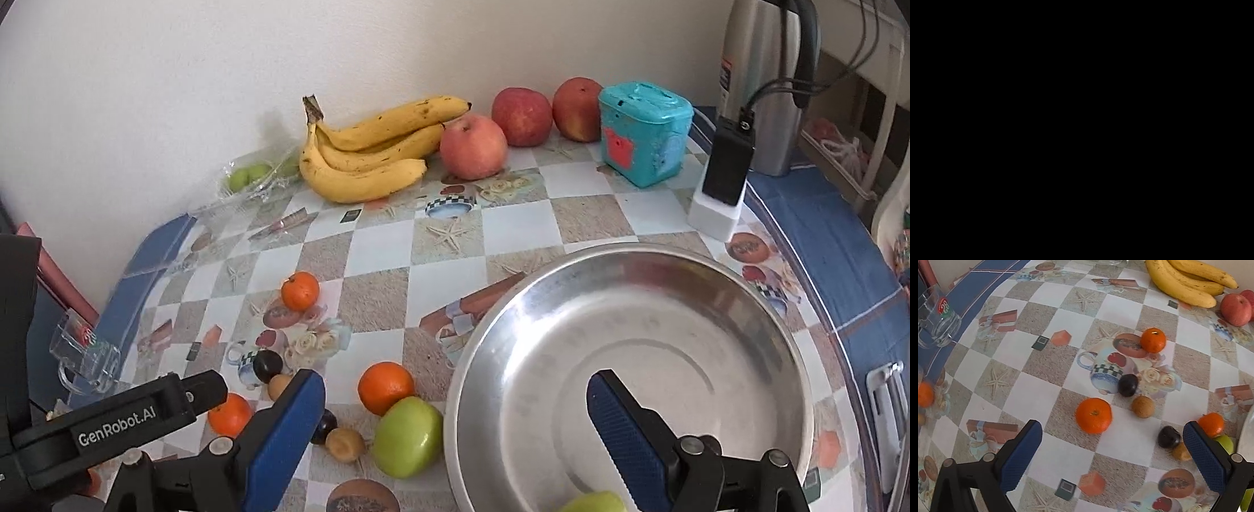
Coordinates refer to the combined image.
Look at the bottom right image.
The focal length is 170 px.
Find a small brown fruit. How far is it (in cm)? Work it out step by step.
Pixel: (1143, 406)
Edges: (1132, 401), (1154, 412)
Size in the image = sqrt((1154 - 1132)^2 + (412 - 401)^2) = 25 px
Physical size: about 2.8 cm
Distance = focal length * physical size / size in the image = 170 * 2.8 / 25 = 19.0 cm
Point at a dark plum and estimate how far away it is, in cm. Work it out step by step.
Pixel: (1128, 384)
Edges: (1124, 397), (1130, 373)
Size in the image = sqrt((1130 - 1124)^2 + (397 - 373)^2) = 25 px
Physical size: about 2.9 cm
Distance = focal length * physical size / size in the image = 170 * 2.9 / 25 = 19.7 cm
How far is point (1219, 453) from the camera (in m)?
0.069
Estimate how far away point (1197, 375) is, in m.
0.227
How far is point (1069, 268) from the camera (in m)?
0.322
